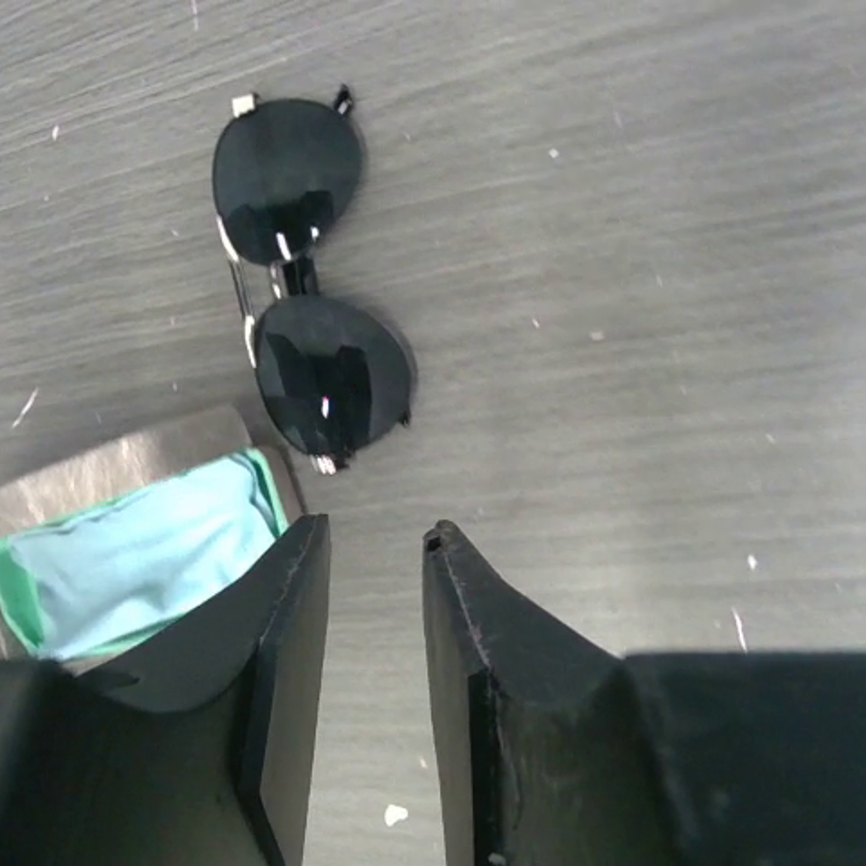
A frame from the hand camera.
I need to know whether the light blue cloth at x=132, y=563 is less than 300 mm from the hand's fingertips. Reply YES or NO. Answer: YES
